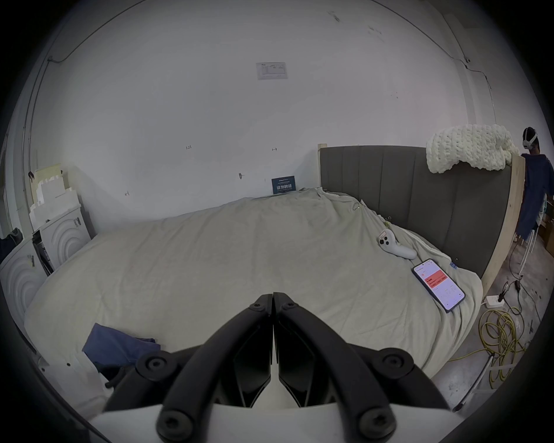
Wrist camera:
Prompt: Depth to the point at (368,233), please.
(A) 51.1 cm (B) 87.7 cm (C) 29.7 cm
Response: A

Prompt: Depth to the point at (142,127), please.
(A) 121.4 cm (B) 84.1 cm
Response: B

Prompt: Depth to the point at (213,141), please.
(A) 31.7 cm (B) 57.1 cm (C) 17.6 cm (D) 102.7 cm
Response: D

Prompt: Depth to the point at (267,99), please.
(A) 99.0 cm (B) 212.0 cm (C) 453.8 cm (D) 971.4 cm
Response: A

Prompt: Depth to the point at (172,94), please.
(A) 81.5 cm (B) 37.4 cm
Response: A

